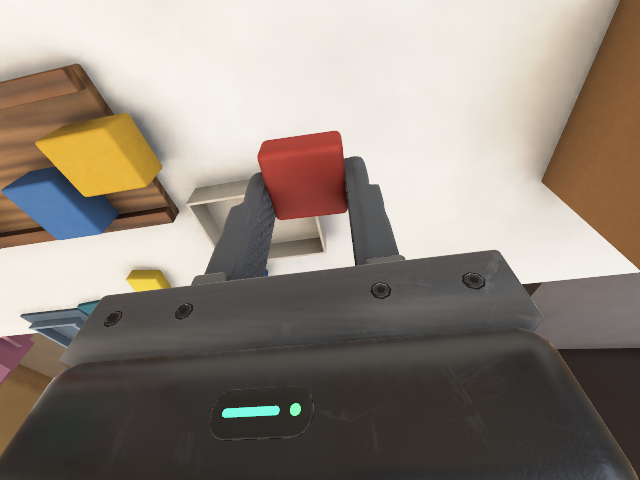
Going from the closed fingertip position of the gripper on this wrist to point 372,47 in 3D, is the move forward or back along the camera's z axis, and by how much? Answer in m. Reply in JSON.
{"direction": "forward", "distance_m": 0.041}

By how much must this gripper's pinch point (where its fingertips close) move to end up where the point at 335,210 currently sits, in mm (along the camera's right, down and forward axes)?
(14, 18, -8)

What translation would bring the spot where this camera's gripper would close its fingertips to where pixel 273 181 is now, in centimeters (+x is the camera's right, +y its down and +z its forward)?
(-1.7, 0.5, -2.0)

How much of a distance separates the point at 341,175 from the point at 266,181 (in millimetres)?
37

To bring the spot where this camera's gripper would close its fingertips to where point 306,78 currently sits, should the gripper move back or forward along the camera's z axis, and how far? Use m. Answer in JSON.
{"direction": "forward", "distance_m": 0.055}

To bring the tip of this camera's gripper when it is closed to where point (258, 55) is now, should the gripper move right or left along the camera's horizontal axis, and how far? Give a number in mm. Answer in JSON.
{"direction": "left", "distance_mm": 39}

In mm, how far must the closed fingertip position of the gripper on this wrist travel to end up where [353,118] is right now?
107

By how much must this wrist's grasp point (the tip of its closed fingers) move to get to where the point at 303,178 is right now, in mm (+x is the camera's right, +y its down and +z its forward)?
(-2, 4, -21)

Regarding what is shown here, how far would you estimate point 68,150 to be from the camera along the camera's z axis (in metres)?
0.20

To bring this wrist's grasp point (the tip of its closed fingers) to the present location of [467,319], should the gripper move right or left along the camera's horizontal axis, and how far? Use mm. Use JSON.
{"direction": "right", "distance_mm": 36}

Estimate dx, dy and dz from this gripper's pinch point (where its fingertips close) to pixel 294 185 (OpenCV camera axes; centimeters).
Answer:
(-0.6, 0.7, -1.8)

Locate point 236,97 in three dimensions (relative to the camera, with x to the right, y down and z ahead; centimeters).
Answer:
(-6.7, -11.4, 21.5)

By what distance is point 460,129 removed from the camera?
23.2cm

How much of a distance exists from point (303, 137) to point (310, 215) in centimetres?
4.0

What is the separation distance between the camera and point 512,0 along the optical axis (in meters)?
0.17

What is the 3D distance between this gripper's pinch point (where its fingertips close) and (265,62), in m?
0.11

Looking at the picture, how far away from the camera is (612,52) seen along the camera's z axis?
18.2 centimetres

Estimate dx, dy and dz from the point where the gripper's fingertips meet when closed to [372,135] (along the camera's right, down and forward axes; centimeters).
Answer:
(5.2, -5.8, 8.5)

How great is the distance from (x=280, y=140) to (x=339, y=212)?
4.7cm

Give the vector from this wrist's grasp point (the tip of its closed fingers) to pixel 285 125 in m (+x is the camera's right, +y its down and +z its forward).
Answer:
(-0.023, -0.064, 0.079)
